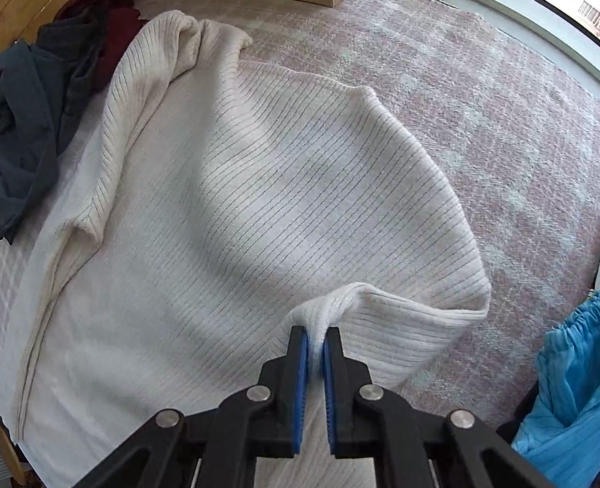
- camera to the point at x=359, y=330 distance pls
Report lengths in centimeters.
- 13.6 cm
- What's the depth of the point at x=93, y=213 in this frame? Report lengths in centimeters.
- 18.6 cm
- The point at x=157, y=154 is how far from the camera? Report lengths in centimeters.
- 21.0 cm
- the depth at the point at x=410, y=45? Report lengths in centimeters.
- 20.8 cm
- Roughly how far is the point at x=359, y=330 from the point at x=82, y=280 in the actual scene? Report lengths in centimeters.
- 23.0 cm
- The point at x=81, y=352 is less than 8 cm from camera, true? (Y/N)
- N
